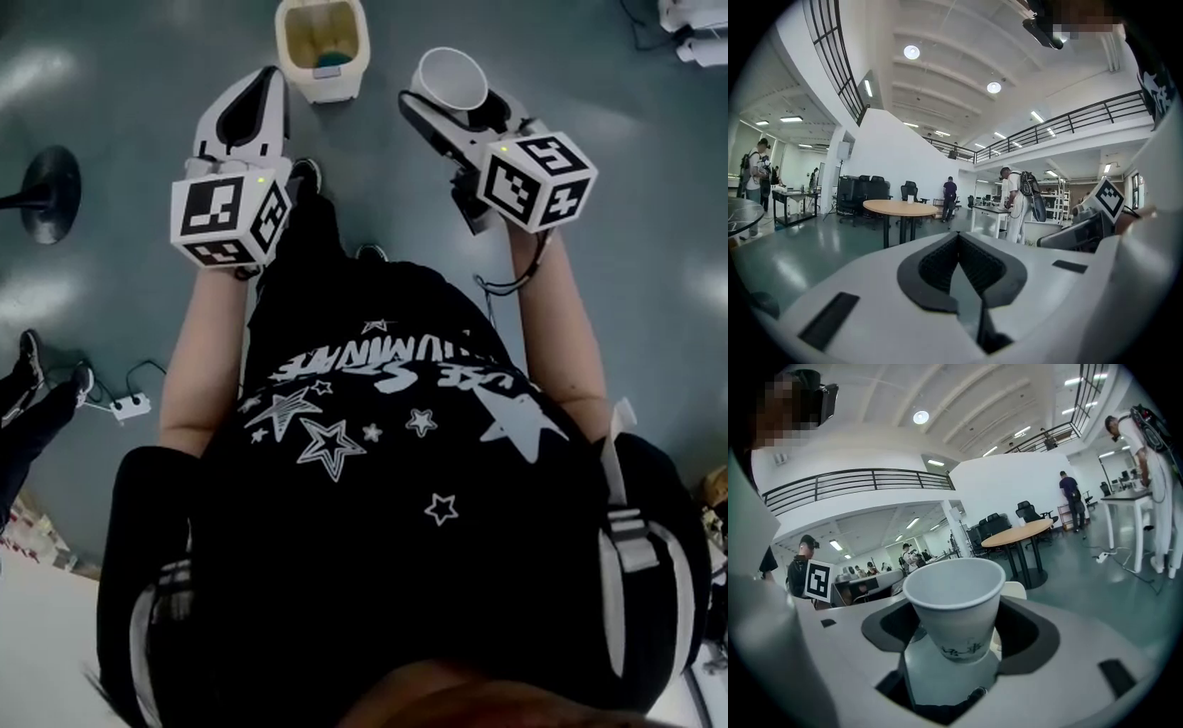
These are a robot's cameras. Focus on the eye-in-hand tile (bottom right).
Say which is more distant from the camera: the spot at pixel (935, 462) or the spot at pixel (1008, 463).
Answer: The spot at pixel (935, 462) is further.
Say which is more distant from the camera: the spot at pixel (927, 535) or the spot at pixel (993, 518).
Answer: The spot at pixel (927, 535) is further.
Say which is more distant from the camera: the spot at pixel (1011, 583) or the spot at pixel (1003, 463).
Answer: The spot at pixel (1003, 463) is further.
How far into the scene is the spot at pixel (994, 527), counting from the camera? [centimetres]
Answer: 280cm or so.
